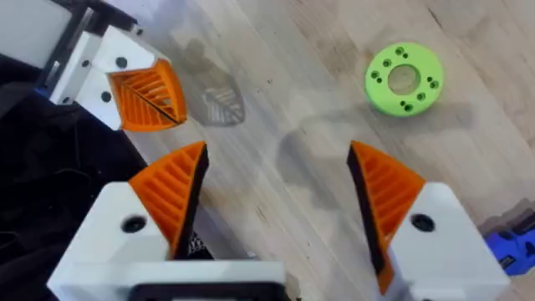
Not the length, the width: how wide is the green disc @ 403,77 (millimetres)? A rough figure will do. 90 mm
